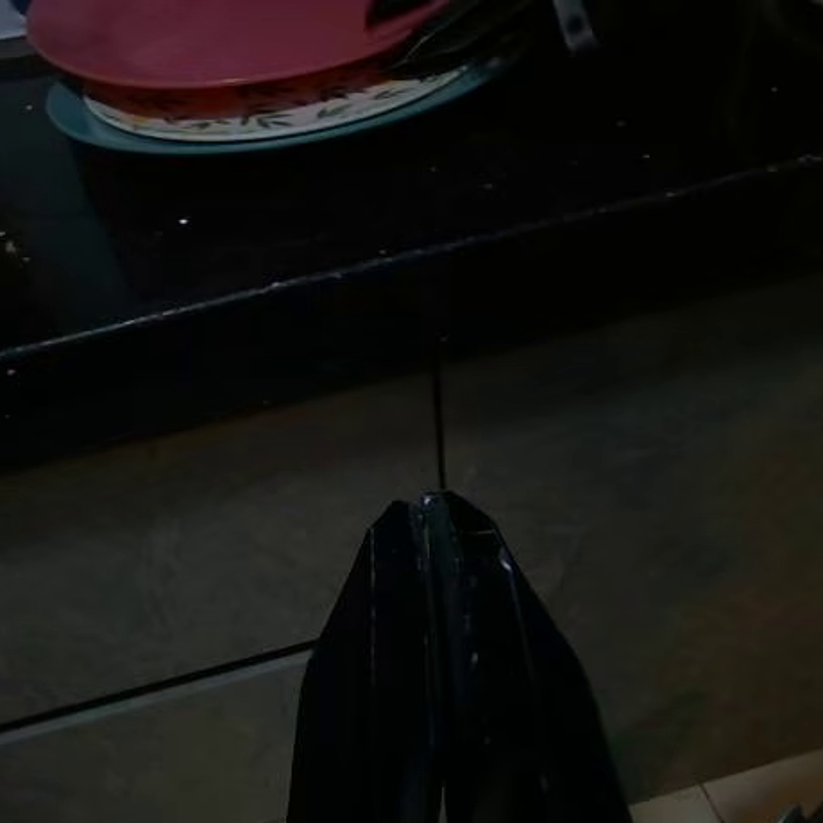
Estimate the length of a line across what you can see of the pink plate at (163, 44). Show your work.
Actual size ≈ 15.3 cm
Endpoints: (33, 44), (396, 44)
Apparent size = 396 − 33 = 363 px
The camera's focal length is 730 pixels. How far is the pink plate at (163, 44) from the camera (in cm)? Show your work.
Distance = focal length × actual size / apparent size = 730 × 15.3 / 363 = 30.8 cm
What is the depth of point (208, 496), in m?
0.30
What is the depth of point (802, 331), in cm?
31.3
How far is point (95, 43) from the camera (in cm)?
31.6
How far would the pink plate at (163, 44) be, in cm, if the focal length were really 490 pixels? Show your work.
Distance = focal length × actual size / apparent size = 490 × 15.3 / 363 = 20.7 cm
